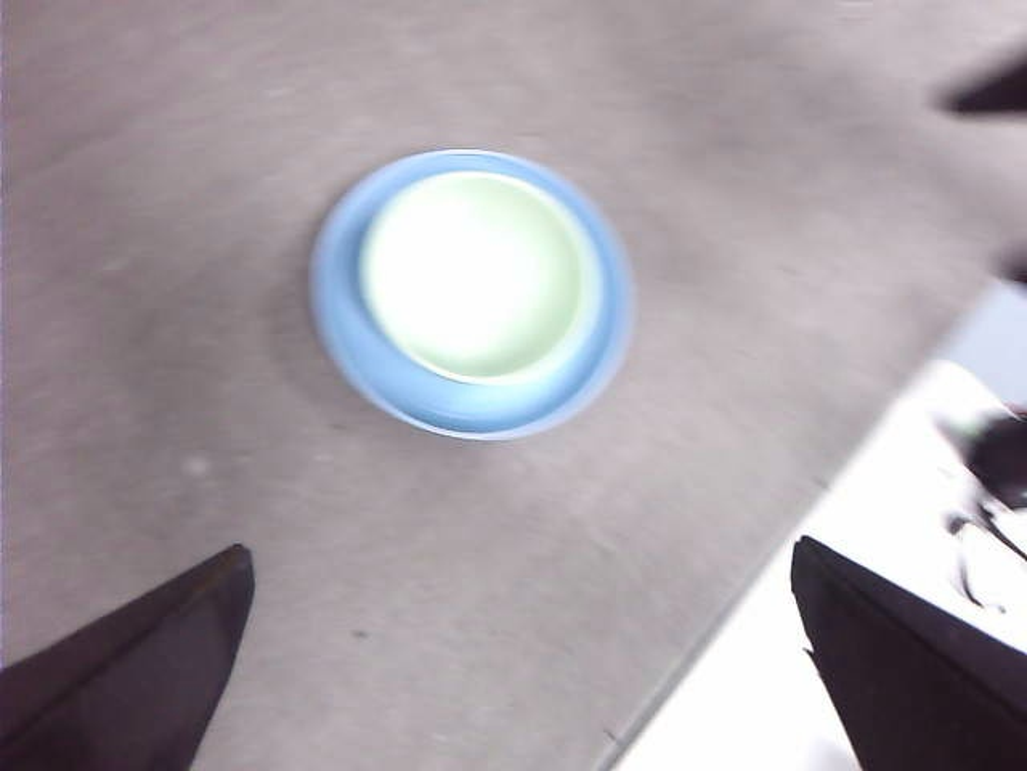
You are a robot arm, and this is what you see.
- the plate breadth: 20.7 centimetres
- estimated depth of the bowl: 49.8 centimetres
